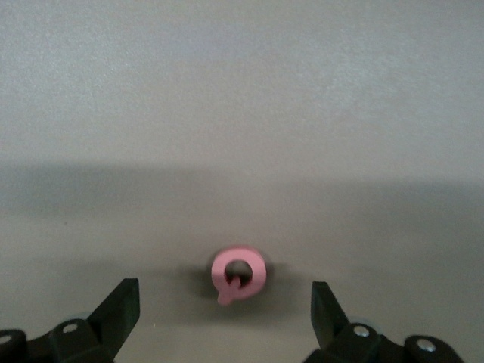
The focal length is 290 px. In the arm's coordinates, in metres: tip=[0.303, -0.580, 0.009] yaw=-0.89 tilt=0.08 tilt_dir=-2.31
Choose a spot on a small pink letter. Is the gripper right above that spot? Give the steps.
Small pink letter: at (231, 291)
Where the gripper would land: (226, 286)
Gap right in the picture: about 0.002 m
Gap up in the picture: about -0.003 m
Picture right, in the arm's axes = (cos(yaw), sin(yaw)) = (cos(-0.89), sin(-0.89)) = (0.629, -0.777)
Picture up, in the arm's axes = (-sin(yaw), cos(yaw)) = (0.777, 0.629)
Move = gap right * picture right + gap up * picture up = 0.002 * (0.629, -0.777) + (-0.003) * (0.777, 0.629) = (-0.001, -0.003) m
New position = tip + move = (0.303, -0.580) + (-0.001, -0.003) = (0.302, -0.583) m
Length of the move = sqrt((-0.001)^2 + (-0.003)^2) = 0.003 m
Lined up (within 0.02 m)? 0.003 < 0.02, so yes
